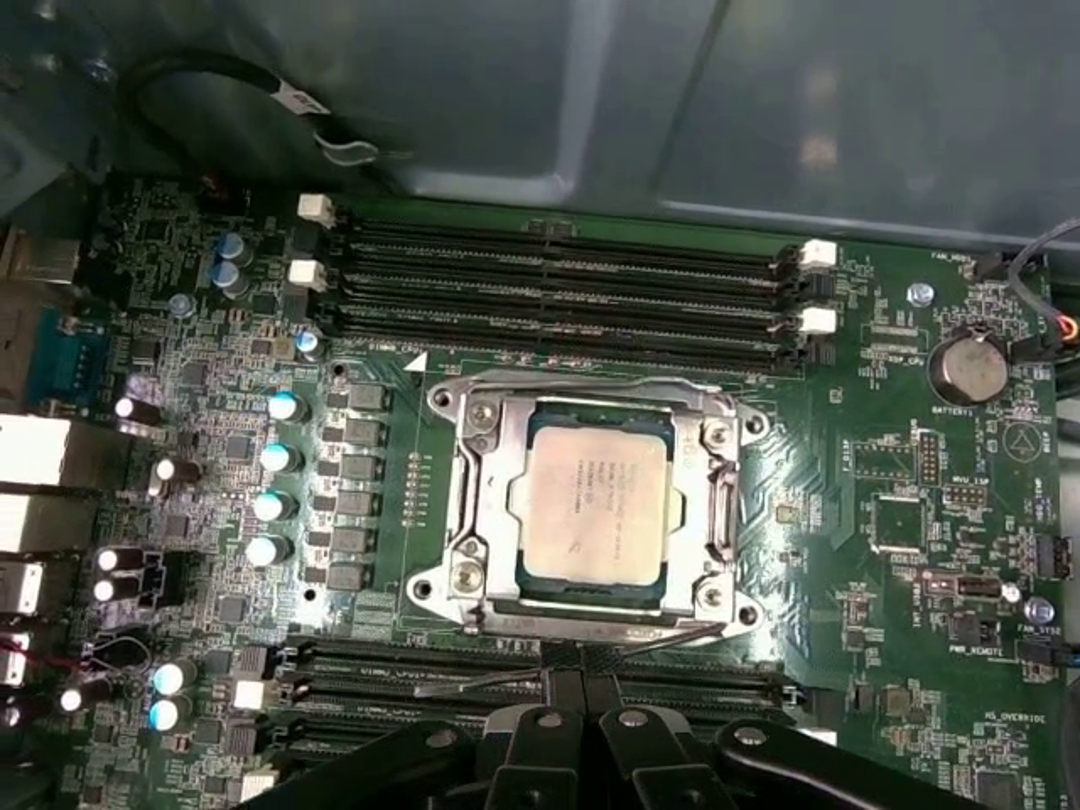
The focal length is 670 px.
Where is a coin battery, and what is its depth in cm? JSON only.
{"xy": [971, 361], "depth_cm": 20.1}
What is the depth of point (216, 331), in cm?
20.1
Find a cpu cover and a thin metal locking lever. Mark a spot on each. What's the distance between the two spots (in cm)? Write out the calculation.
Cpu cover: at (478, 508), depth ≈ 19.0 cm
Thin metal locking lever: at (490, 684), depth ≈ 18.5 cm
Offset in the image plane ≈ 4.8 cm
Depth offset = 19.0 - 18.5 = 0.5 cm
Straight-line distance = √(offset in the image plane² + depth offset²) = √(4.8² + 0.5²) = 4.8 cm
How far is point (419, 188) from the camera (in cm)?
20.9
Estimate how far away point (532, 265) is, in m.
0.204
